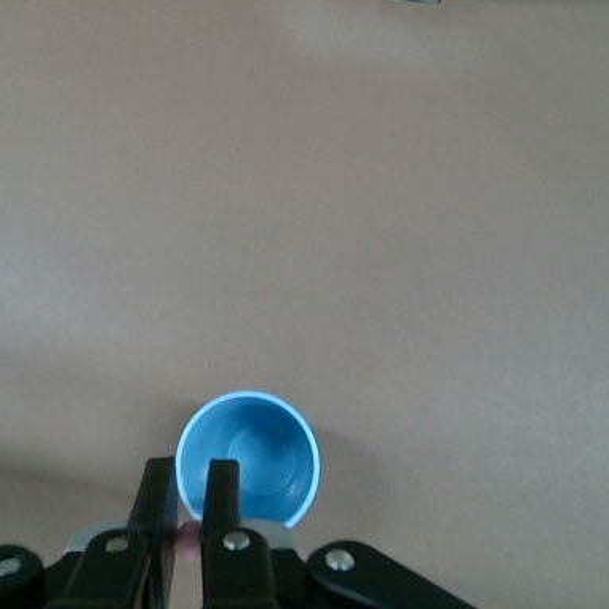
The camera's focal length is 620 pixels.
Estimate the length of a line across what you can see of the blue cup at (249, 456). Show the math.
Physical size ≈ 7.9 cm
Edge pixels: (176, 450), (318, 463)
Apparent size = sqrt((318 - 176)^2 + (463 - 450)^2) = 143 px
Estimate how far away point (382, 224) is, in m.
0.460
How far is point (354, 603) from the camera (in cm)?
9.9
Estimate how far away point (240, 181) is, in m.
0.484
